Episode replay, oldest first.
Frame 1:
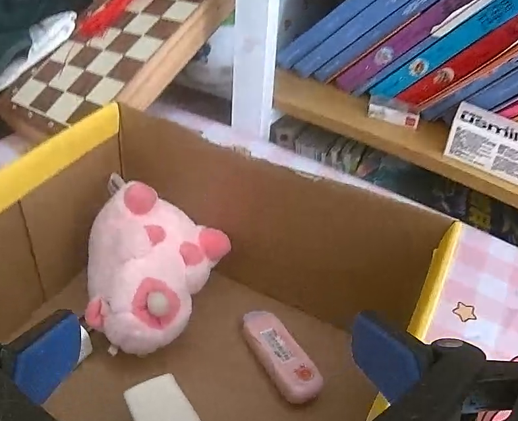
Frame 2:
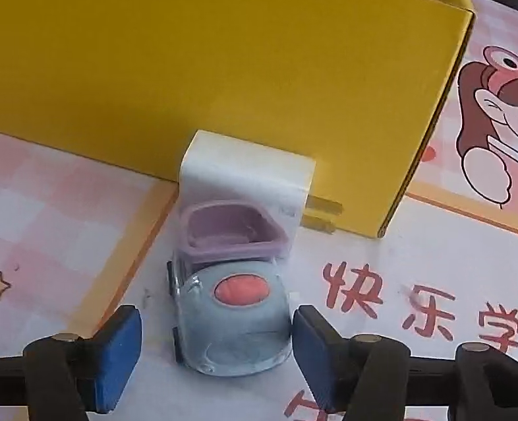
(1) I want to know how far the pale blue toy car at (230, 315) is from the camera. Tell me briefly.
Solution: Somewhere near 5.4 inches.
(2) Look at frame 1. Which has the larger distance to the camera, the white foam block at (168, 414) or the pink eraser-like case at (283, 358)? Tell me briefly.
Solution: Probably the pink eraser-like case.
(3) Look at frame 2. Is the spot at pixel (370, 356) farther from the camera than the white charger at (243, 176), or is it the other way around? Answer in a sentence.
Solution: The white charger at (243, 176) is deeper.
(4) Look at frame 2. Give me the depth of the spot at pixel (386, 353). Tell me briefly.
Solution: 3.7 inches or so.
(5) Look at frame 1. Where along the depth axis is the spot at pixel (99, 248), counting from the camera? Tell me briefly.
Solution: 11.8 inches or so.
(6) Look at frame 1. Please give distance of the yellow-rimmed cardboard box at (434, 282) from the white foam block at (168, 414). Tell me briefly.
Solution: Around 5.8 inches, point to point.
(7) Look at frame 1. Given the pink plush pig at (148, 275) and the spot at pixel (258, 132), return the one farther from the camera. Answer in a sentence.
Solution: The spot at pixel (258, 132) is the more distant one.
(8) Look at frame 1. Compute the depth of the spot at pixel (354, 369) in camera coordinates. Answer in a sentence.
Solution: It's about 12.3 inches away.
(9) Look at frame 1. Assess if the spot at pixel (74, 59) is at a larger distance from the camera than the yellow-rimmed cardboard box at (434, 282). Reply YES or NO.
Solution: YES
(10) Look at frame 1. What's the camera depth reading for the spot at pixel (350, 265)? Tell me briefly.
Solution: Around 11.8 inches.
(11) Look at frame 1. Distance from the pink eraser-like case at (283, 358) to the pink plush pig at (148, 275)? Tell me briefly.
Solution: Around 3.8 inches.
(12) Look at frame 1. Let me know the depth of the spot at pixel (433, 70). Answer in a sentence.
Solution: I'd estimate 18.8 inches.
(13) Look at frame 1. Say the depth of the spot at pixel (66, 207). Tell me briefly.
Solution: 12.4 inches or so.
